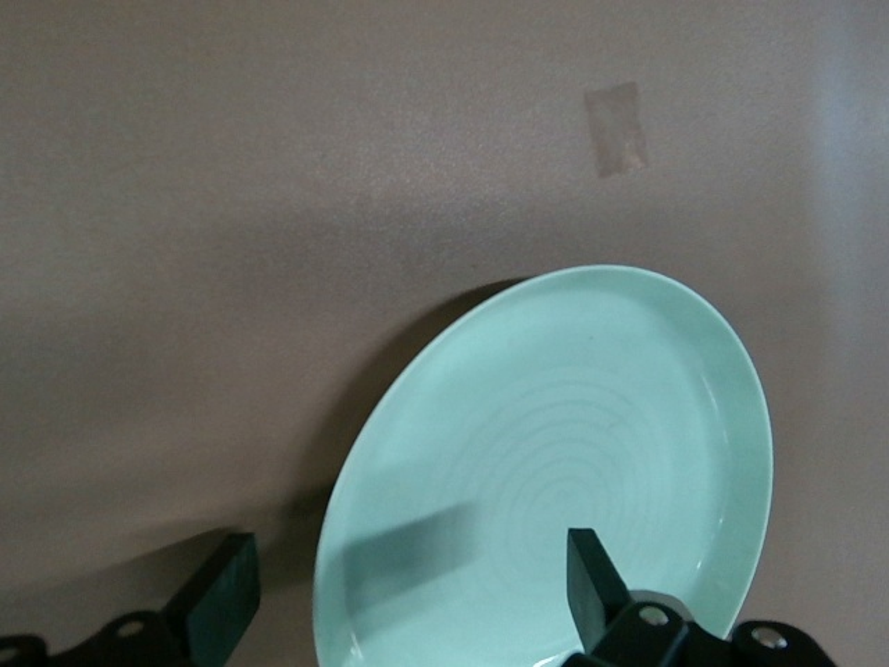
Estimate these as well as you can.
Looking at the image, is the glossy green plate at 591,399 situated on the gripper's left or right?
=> The answer is right.
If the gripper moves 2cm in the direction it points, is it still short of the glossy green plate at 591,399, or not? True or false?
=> True.
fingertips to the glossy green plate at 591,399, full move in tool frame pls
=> It's 6.1cm right, 3.8cm up and 3.2cm forward.
